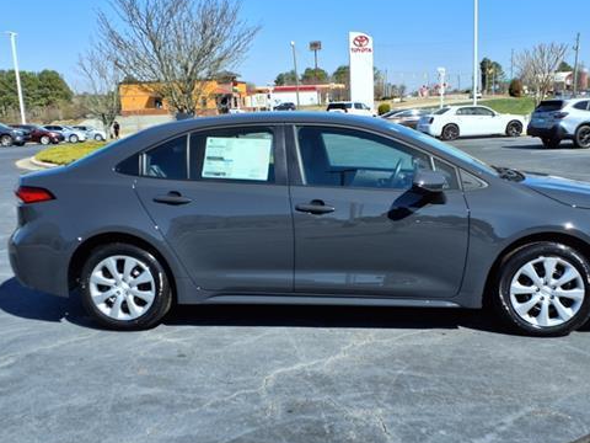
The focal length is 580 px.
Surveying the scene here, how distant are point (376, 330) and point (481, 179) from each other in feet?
4.19

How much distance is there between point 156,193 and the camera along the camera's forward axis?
13.7 ft

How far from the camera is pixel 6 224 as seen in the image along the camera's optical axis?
9.16 metres

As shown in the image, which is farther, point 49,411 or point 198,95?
point 198,95

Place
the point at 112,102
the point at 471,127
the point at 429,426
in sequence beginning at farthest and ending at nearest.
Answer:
1. the point at 112,102
2. the point at 471,127
3. the point at 429,426

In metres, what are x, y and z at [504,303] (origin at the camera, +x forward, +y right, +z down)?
(3.83, 1.40, 0.55)

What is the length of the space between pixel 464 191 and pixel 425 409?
1.50 meters

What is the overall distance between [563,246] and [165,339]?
278 centimetres

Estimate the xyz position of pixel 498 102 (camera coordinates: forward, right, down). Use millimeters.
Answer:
(58252, 20714, -12092)

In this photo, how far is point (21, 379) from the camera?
3.70 metres

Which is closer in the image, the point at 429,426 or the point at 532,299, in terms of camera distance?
the point at 429,426

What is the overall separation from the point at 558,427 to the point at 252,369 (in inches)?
69.0

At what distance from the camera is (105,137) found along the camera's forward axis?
4410cm

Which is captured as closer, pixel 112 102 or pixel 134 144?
pixel 134 144

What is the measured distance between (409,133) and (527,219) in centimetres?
101

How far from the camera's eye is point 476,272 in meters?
3.82

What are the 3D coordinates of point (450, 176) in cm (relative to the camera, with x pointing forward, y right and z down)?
(388, 105, -30)

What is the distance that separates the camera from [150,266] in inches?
165

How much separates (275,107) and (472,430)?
5459cm

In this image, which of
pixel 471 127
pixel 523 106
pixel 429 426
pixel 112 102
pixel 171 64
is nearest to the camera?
pixel 429 426

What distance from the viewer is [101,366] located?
3.81 meters

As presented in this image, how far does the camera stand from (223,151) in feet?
13.8

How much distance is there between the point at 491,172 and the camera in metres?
3.95
